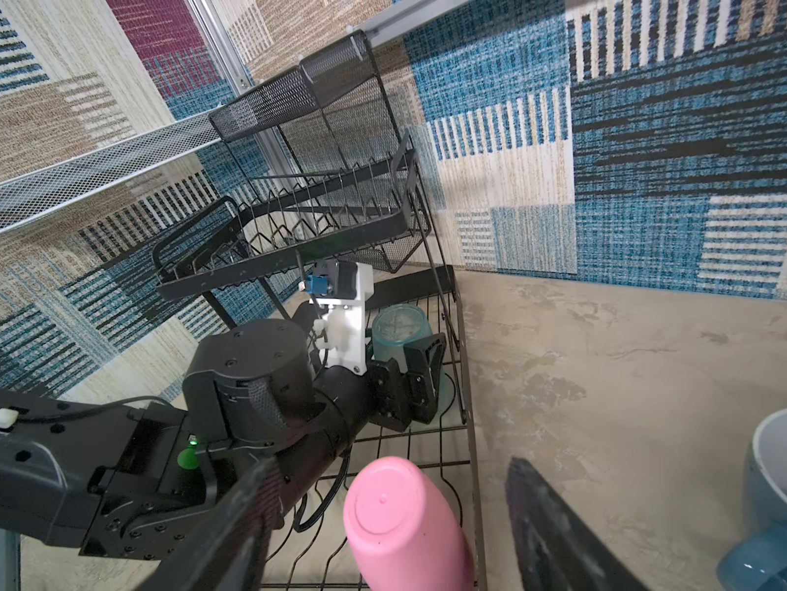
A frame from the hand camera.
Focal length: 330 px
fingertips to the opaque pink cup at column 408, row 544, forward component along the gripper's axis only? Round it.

~5 cm

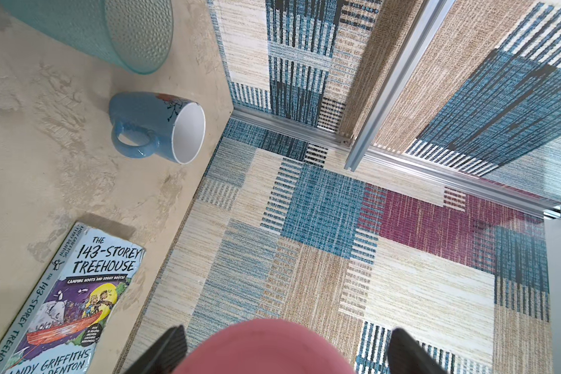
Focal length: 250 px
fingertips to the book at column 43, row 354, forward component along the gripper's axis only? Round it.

~14 cm

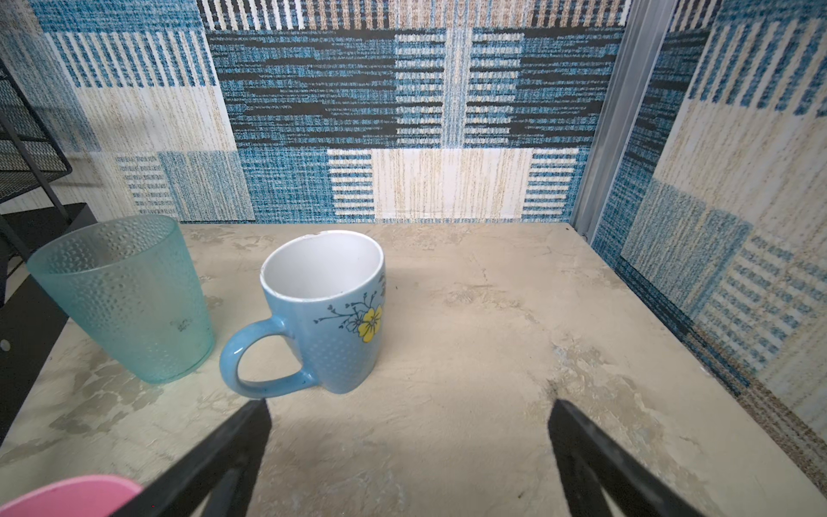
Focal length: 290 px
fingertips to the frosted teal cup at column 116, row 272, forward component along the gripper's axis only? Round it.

~10 cm

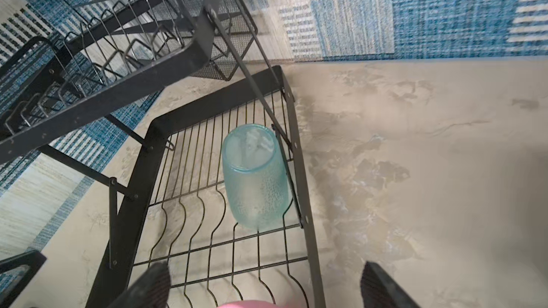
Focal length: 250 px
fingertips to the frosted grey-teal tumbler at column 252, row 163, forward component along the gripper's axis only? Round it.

~17 cm

